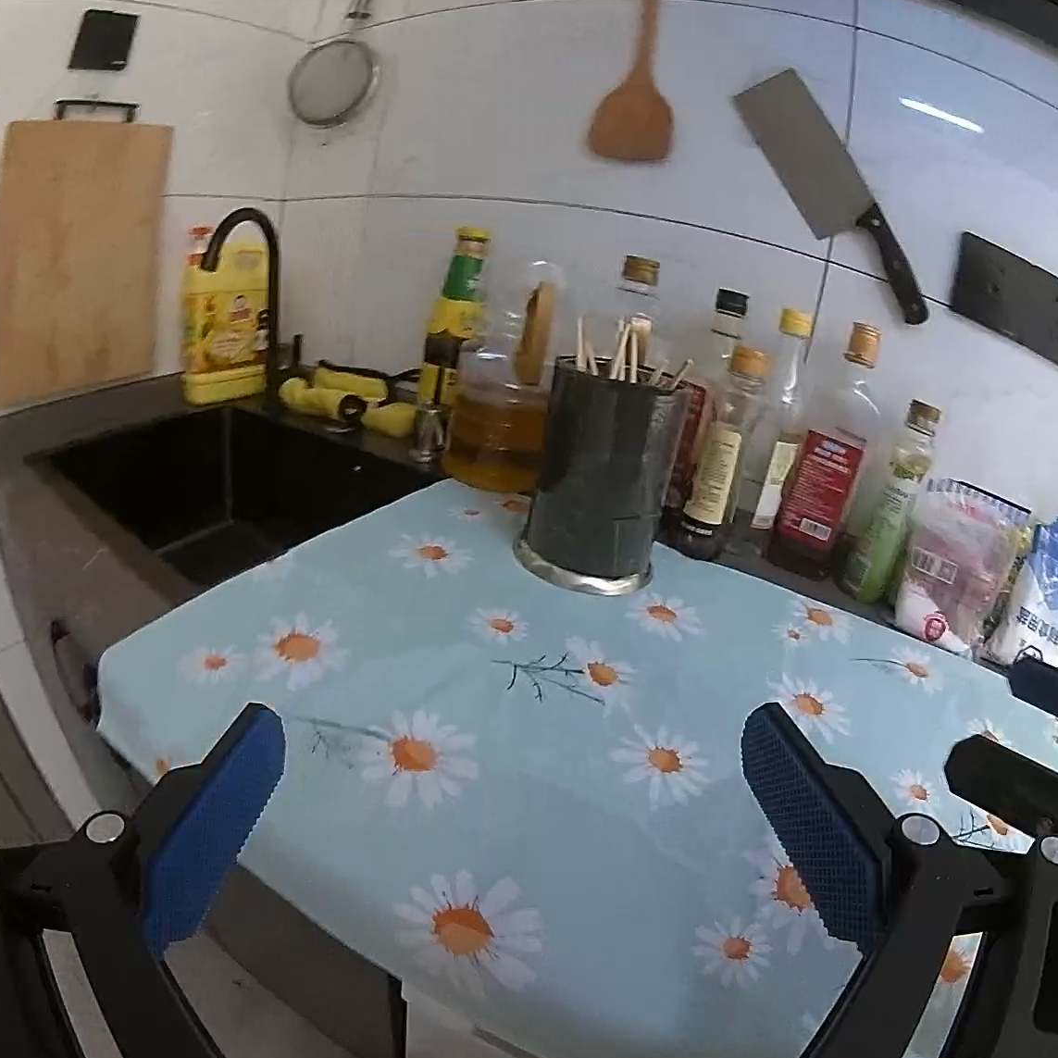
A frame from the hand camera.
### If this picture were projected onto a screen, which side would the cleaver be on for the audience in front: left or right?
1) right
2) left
1

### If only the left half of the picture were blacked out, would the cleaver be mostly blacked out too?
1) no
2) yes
1

